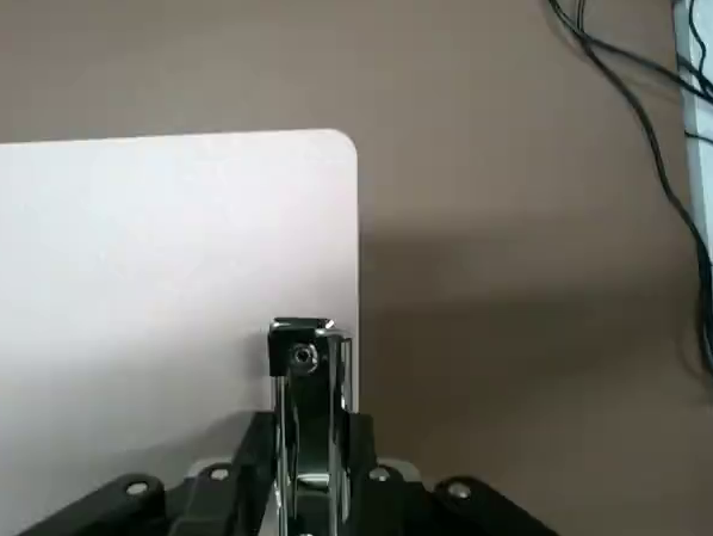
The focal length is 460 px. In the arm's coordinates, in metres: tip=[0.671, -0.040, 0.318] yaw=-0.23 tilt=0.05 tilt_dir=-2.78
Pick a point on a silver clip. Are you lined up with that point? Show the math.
Silver clip: pixel (311, 454)
Spot straight below the gripper: (313, 437)
Error right in the image: about 0.001 m
Error up in the image: about 0.001 m
Image right, in the arm's axes = (cos(yaw), sin(yaw)) = (cos(-0.23), sin(-0.23)) = (0.974, -0.228)
Image up, in the arm's axes = (-sin(yaw), cos(yaw)) = (0.228, 0.974)
Move = error right * image right + error up * image up = 0.001 * (0.974, -0.228) + 0.001 * (0.228, 0.974) = (0.001, 0.001) m
Goal = tip + move = (0.671, -0.040) + (0.001, 0.001) = (0.672, -0.039) m
Length of the move = sqrt(0.001^2 + 0.001^2) = 0.001 m
Lined up (within 0.02 m)? 0.001 < 0.02, so yes
